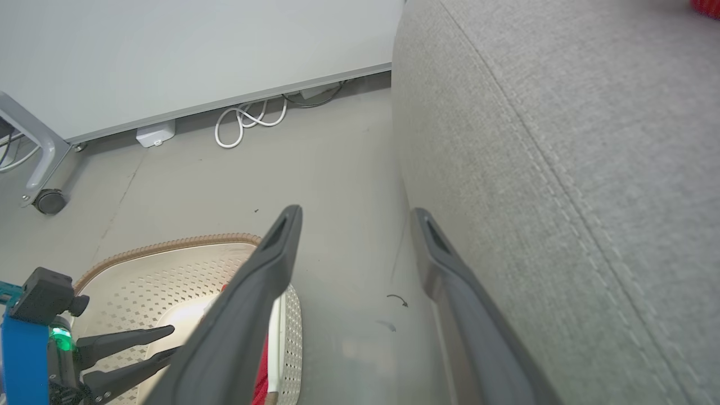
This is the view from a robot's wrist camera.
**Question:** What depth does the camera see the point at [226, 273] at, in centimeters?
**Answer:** 40.6 cm

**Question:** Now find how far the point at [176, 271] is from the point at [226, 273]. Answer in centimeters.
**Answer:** 6.7 cm

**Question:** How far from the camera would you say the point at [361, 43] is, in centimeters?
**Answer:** 60.8 cm

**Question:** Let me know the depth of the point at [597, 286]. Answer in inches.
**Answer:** 3.8 in

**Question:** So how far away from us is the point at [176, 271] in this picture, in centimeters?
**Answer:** 38.5 cm

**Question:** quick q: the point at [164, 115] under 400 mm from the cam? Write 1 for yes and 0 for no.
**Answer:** 0

